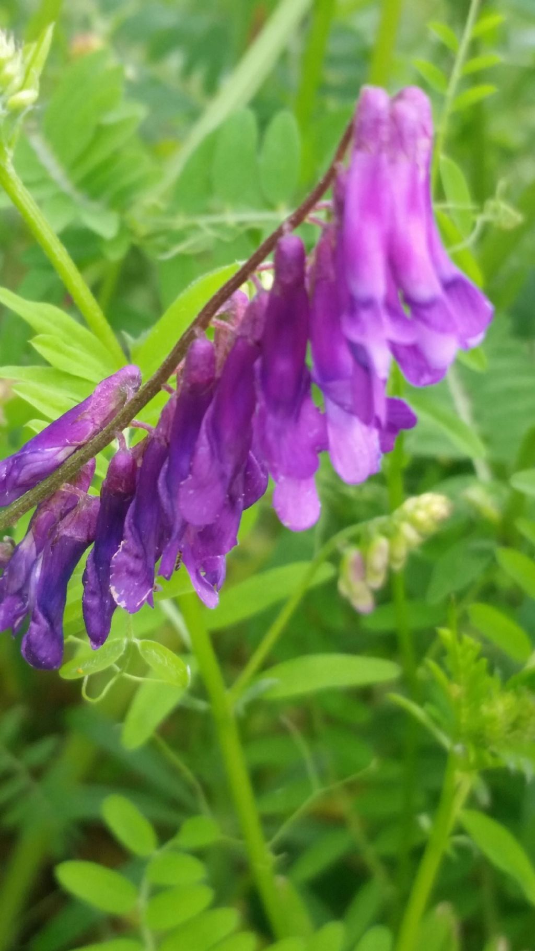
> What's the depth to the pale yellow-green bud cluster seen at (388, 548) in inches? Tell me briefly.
Depth: 4.0 in.
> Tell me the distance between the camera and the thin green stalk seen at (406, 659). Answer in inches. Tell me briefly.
About 4.4 in from the camera.
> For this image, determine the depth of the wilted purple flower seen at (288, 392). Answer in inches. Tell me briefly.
Maybe 3.1 in.
